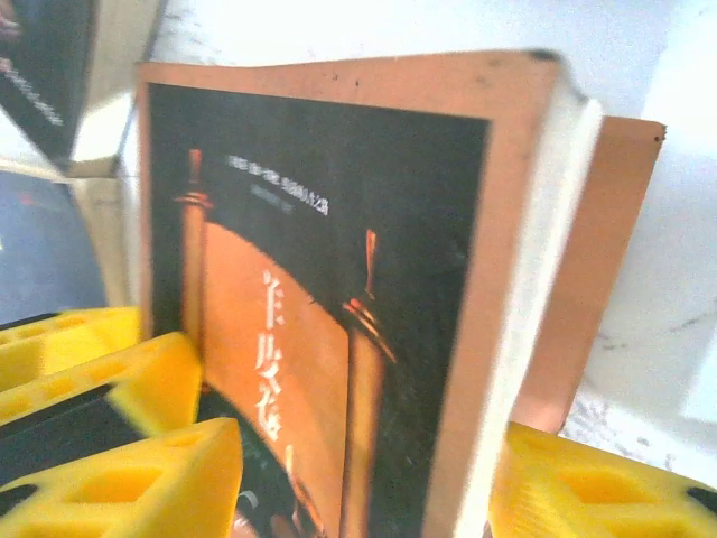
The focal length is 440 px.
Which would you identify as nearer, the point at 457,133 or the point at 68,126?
the point at 457,133

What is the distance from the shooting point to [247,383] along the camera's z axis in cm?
13.2

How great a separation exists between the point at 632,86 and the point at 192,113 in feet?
0.36

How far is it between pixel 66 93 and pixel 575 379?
185 millimetres

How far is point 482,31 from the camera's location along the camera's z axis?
0.10m

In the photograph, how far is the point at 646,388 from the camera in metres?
0.10

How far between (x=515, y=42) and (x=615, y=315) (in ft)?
0.21

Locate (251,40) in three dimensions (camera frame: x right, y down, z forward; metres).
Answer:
(-0.032, -0.069, 0.130)

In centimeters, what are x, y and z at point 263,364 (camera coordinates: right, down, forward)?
(-2.7, 2.6, 12.5)

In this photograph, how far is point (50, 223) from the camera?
179 millimetres

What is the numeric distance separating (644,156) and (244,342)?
10.9 centimetres

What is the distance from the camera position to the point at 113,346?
168 mm

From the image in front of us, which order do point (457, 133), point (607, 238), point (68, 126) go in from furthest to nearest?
point (68, 126) > point (607, 238) > point (457, 133)

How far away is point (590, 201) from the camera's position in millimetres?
93

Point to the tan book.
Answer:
(336, 302)

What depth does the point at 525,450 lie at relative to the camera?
0.249 feet

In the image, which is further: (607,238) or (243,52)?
(243,52)

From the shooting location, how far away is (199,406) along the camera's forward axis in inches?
5.95
